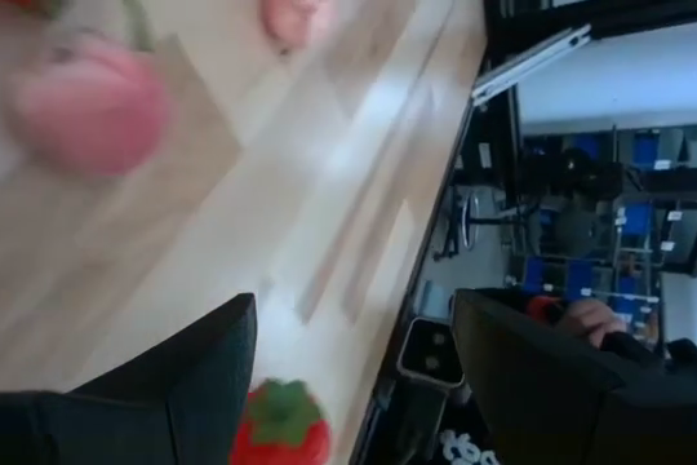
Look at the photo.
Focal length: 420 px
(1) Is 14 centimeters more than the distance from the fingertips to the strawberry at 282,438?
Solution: yes
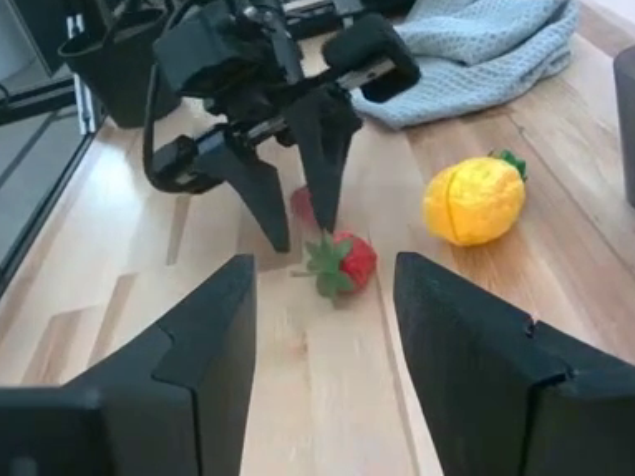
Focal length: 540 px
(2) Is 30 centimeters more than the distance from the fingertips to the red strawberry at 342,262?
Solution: yes
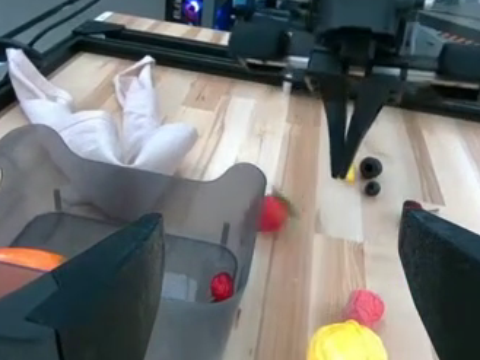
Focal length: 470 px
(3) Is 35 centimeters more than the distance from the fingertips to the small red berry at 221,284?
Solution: yes
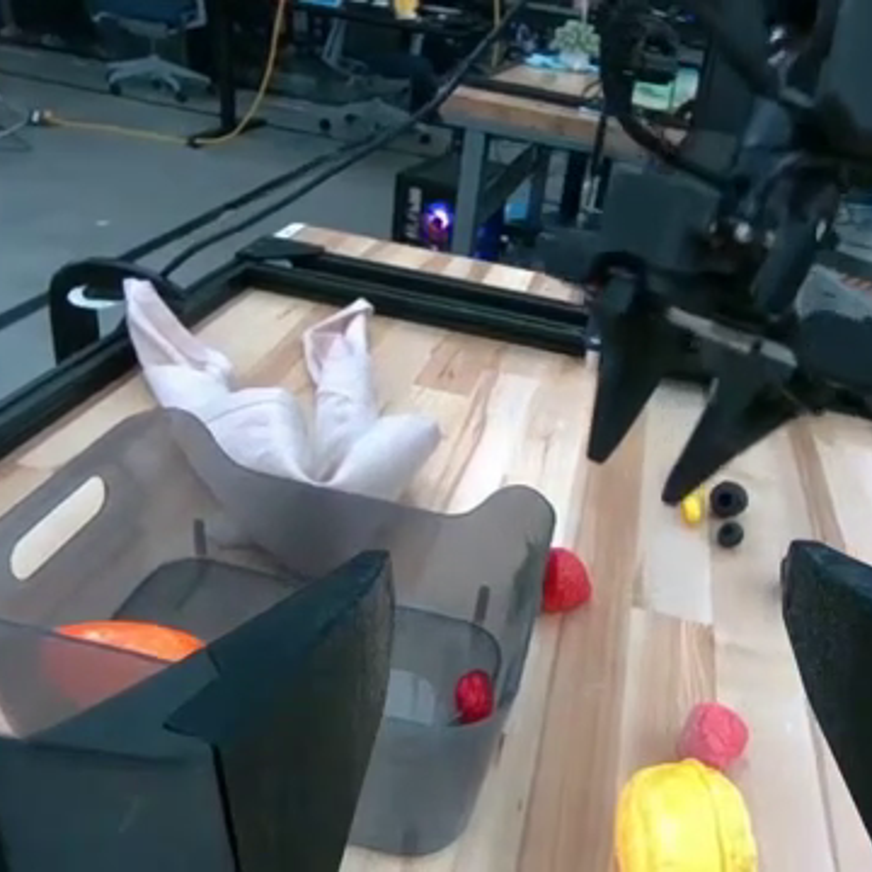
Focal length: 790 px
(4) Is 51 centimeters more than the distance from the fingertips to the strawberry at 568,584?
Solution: yes
